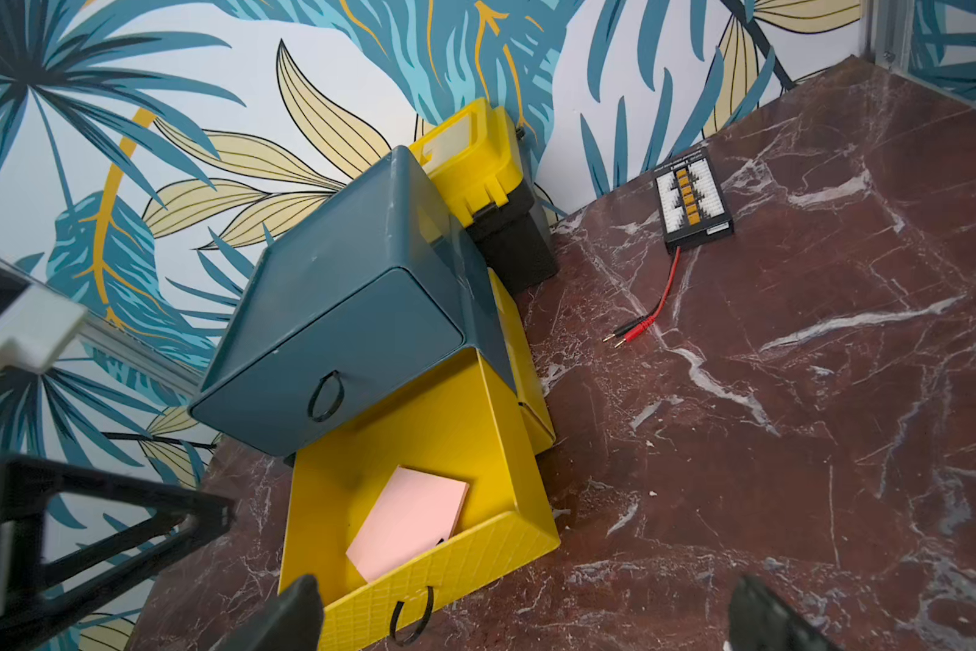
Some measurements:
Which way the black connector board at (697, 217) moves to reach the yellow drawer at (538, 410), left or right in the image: left.
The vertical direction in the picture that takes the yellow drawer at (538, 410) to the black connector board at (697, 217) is up.
